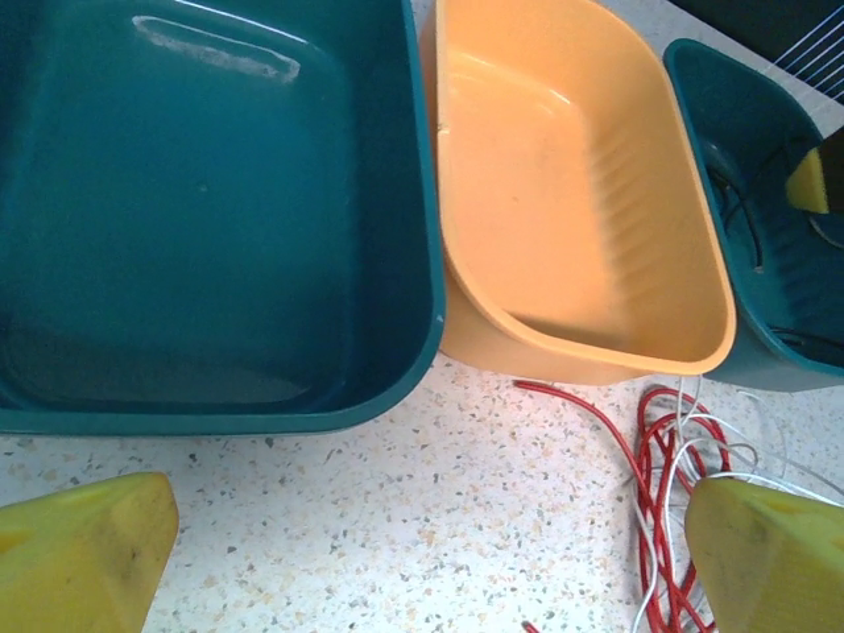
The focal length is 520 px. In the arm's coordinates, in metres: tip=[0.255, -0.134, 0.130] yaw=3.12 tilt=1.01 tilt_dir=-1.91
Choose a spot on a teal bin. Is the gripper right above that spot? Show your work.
Teal bin: at (220, 269)
Going straight down, the gripper lands at: (287, 535)
Gap right in the image ≈ -0.041 m
Gap up in the image ≈ 0.102 m
Image right, in the arm's axes = (cos(yaw), sin(yaw)) = (cos(3.12), sin(3.12)) = (-1.000, 0.022)
Image up, in the arm's axes = (-sin(yaw), cos(yaw)) = (-0.022, -1.000)
Move = gap right × image right + gap up × image up = -0.041 × (-1.000, 0.022) + 0.102 × (-0.022, -1.000) = (0.039, -0.103) m
Goal = tip + move = (0.255, -0.134) + (0.039, -0.103) = (0.294, -0.237) m
Distance to move = √(0.039² + (-0.103)²) = 0.110 m
Lined up (within 0.02 m)? 0.110 ≥ 0.02, so no
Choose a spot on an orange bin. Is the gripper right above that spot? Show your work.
Orange bin: at (587, 280)
Going straight down, the gripper lands at: (287, 535)
Gap right in the image ≈ 0.159 m
Gap up in the image ≈ 0.145 m
Image right, in the arm's axes = (cos(yaw), sin(yaw)) = (cos(3.12), sin(3.12)) = (-1.000, 0.022)
Image up, in the arm's axes = (-sin(yaw), cos(yaw)) = (-0.022, -1.000)
Move = gap right × image right + gap up × image up = 0.159 × (-1.000, 0.022) + 0.145 × (-0.022, -1.000) = (-0.162, -0.142) m
Goal = tip + move = (0.255, -0.134) + (-0.162, -0.142) = (0.093, -0.276) m
Distance to move = √((-0.162)² + (-0.142)²) = 0.215 m
Lined up (within 0.02 m)? 0.215 ≥ 0.02, so no
